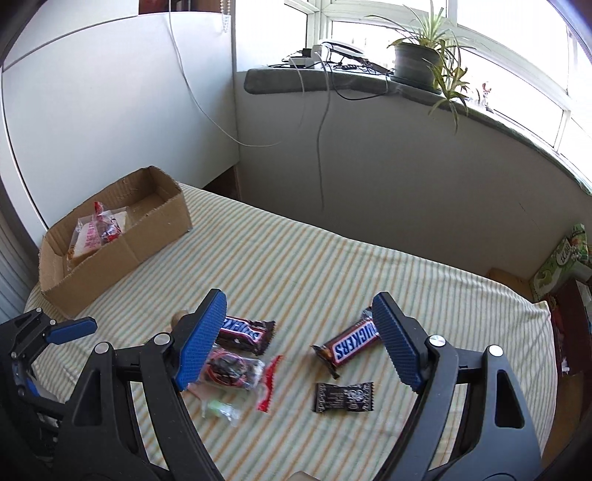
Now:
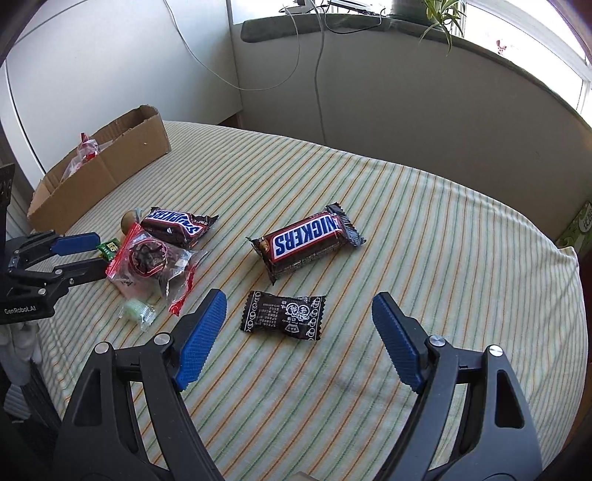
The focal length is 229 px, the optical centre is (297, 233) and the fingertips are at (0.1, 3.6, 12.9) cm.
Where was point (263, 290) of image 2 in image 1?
[325, 381]
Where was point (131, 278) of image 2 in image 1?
[207, 383]
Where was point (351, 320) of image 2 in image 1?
[389, 393]
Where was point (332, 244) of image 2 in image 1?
[372, 344]
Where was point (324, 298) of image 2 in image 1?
[371, 383]
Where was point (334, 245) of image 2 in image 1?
[373, 344]
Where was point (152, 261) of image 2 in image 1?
[235, 373]
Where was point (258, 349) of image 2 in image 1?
[329, 422]
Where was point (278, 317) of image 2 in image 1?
[343, 400]
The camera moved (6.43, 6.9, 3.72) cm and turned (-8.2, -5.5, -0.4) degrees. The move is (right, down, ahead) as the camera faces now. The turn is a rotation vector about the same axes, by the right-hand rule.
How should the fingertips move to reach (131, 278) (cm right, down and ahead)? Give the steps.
In image 1: (207, 383)
Lens distortion: too large to triangulate
Depth ≈ 13.8 cm
Right of the camera ≈ -12.6 cm
Down from the camera ≈ 3.5 cm
From the fingertips = (right, down, depth) − fingertips = (-12.6, 3.5, 13.8) − (0.1, 3.6, 12.9) = (-12.7, -0.1, 0.9) cm
Between the fingers? no
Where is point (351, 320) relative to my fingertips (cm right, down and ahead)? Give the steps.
In image 1: (389, 393)
Lens distortion: too large to triangulate
Depth ≈ 13.0 cm
Right of the camera ≈ 3.3 cm
Down from the camera ≈ 5.4 cm
From the fingertips = (right, down, depth) − fingertips = (3.3, 5.4, 13.0) − (0.1, 3.6, 12.9) = (3.2, 1.8, 0.1) cm
Between the fingers? maybe
